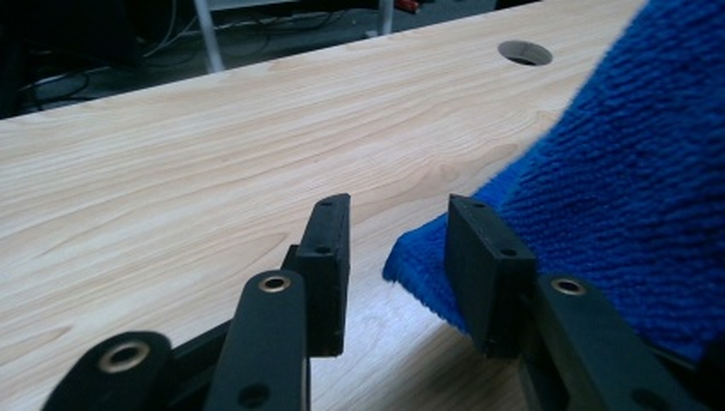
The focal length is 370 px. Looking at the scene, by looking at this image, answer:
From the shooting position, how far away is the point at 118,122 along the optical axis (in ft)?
0.81

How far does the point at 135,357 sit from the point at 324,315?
0.115 ft

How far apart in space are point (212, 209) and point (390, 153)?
112 mm

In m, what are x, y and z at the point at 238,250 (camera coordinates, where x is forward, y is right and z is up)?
(0.184, -0.062, -0.022)

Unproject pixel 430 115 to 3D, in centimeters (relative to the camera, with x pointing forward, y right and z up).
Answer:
(26.8, 4.8, 6.5)

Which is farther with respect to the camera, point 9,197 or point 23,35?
point 23,35

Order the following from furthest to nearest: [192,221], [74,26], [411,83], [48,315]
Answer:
[74,26]
[411,83]
[192,221]
[48,315]

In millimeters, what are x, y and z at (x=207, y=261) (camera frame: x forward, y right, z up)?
(179, -75, -27)

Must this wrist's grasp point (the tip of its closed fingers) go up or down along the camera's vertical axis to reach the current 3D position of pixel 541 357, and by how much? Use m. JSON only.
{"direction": "down", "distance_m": 0.027}

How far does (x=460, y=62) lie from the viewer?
323 mm

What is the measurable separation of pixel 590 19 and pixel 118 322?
0.50 meters

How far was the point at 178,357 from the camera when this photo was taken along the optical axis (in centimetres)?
6.0

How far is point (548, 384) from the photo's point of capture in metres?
0.07

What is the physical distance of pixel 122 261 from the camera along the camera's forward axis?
0.18 m

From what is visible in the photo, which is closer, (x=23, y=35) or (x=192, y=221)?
(x=192, y=221)

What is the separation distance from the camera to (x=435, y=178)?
0.22 metres

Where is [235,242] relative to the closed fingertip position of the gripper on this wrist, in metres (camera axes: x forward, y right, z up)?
(0.076, -0.074, -0.016)

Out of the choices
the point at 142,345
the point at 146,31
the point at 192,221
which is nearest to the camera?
the point at 142,345

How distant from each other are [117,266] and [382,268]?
12.6 cm

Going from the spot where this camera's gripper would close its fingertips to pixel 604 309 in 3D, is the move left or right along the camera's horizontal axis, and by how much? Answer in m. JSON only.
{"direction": "right", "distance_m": 0.031}

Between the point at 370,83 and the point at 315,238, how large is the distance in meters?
0.24

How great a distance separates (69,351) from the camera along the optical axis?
14.8 centimetres

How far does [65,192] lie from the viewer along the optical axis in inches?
8.04

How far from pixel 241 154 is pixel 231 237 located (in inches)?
2.53

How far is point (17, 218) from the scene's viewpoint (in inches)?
7.52

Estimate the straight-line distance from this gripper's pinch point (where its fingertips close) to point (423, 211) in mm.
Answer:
98

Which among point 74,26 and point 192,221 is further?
point 74,26
